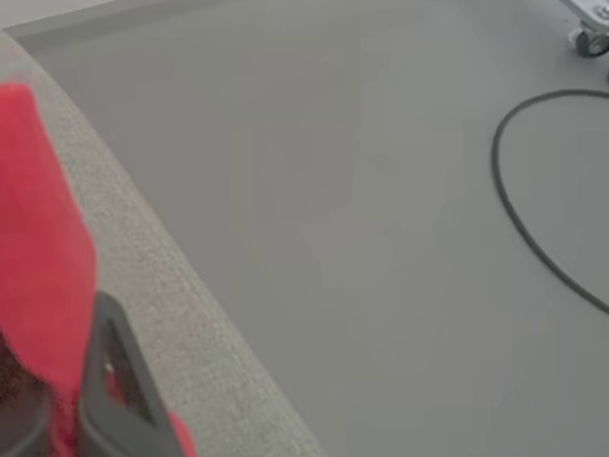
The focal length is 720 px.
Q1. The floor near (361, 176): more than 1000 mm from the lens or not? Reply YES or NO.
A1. NO

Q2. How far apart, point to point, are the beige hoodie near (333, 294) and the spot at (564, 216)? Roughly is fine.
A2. This image doesn't seem to have a beige hoodie in it.

